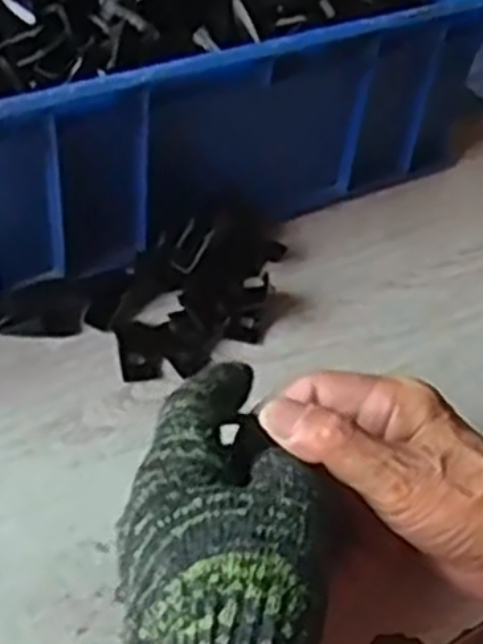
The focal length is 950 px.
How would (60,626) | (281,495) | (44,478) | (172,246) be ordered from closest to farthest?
(281,495) < (60,626) < (44,478) < (172,246)

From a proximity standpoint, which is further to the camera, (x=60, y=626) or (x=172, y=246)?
(x=172, y=246)

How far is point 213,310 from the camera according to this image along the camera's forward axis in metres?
0.53

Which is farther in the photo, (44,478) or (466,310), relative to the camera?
(466,310)

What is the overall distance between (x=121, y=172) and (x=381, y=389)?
198 mm

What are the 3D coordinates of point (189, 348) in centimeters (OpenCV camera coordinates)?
(-2.7, 1.5, 51.8)

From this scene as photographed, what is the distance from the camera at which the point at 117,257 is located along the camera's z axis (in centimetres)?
55.2

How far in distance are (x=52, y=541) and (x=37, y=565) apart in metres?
0.01

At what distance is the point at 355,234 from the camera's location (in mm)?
608

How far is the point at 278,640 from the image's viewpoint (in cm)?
32.0

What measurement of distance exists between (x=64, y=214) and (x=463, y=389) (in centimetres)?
23.8

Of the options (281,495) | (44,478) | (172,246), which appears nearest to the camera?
(281,495)

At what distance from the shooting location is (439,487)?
373 millimetres

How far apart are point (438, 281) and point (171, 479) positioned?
0.913 ft

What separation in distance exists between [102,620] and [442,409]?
0.17 metres

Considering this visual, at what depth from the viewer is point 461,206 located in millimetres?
635

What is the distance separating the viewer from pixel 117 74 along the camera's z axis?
0.48m

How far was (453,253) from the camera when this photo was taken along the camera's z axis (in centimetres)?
60.3

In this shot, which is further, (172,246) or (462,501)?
(172,246)

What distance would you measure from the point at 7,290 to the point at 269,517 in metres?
0.24

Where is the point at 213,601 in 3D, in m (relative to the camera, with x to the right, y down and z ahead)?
(-0.010, 0.098, 0.329)

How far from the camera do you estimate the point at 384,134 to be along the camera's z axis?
1.984ft

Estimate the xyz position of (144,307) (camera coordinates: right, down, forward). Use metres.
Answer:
(-0.054, -0.008, 0.540)
